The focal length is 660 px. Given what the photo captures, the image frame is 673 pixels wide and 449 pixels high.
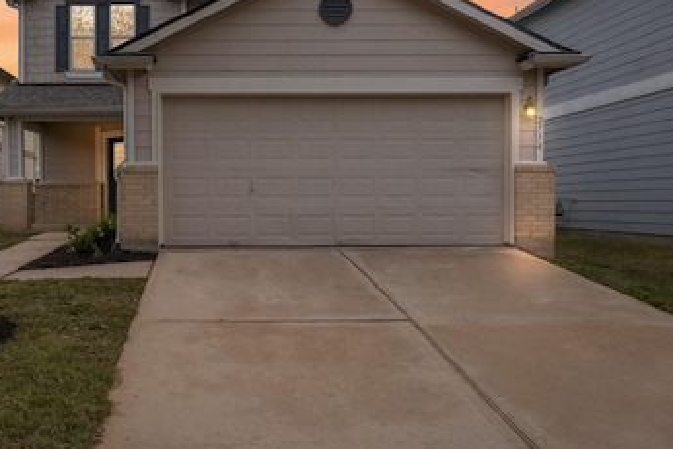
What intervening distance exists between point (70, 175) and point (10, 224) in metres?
1.75

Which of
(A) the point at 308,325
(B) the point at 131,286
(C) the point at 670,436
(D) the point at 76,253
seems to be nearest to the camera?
(C) the point at 670,436

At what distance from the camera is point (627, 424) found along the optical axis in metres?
4.02

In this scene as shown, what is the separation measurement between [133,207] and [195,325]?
12.9 ft

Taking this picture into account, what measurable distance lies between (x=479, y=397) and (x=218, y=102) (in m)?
6.49

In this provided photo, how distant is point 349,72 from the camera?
9632mm

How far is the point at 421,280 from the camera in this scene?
25.2 ft

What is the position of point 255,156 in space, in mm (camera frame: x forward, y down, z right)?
(9583, -991, -1191)

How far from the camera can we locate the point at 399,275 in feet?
26.1

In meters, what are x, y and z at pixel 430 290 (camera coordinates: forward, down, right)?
(7.23, 0.70, 0.98)

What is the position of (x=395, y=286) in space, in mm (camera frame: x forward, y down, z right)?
(7374, 678, 626)

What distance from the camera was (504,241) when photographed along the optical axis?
33.0ft

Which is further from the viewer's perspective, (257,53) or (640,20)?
(640,20)

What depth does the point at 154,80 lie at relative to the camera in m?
9.22

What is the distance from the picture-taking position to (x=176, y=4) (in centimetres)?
1454

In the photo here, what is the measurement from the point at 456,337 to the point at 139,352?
2559mm

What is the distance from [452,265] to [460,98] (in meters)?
2.75

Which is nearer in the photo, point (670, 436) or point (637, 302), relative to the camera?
point (670, 436)

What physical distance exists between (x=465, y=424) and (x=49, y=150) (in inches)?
537

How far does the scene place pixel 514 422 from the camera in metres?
3.97

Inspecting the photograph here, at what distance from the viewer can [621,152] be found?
1491 centimetres

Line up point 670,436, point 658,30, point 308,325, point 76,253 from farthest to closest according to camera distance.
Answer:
point 658,30, point 76,253, point 308,325, point 670,436

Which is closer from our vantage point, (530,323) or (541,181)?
(530,323)
